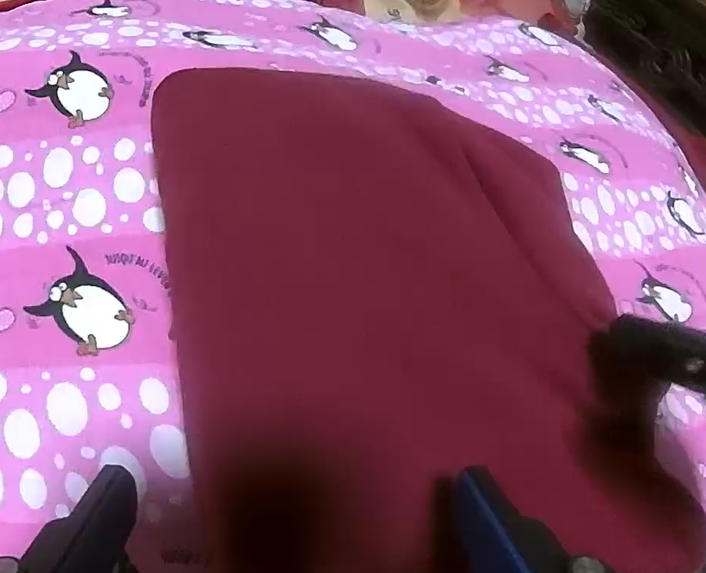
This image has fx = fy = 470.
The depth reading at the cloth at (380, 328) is 6.3 in.
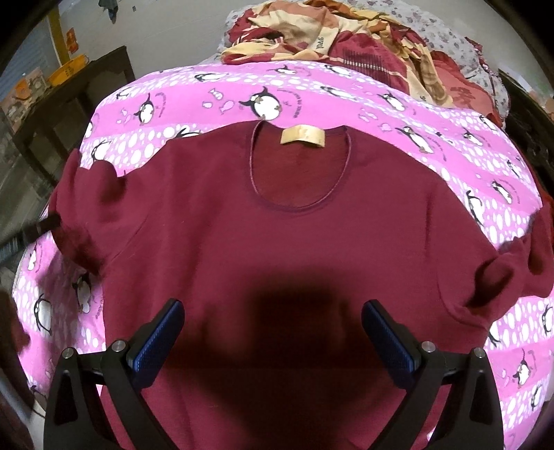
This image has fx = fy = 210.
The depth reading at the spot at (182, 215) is 7.6 in.
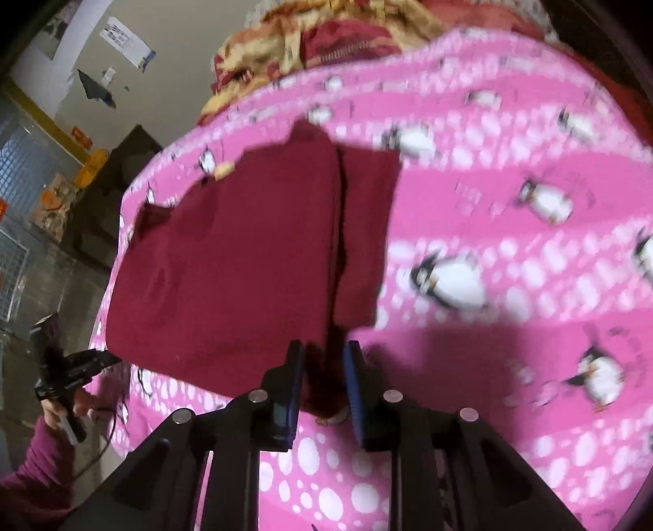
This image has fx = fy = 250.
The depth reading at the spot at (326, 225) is 6.5 in.
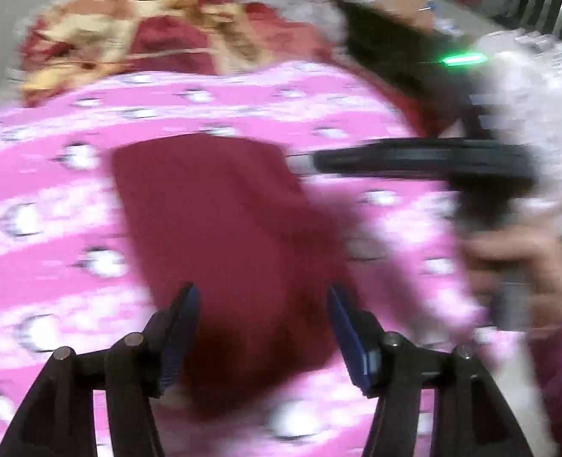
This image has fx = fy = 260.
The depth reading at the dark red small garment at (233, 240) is 10.4 in.
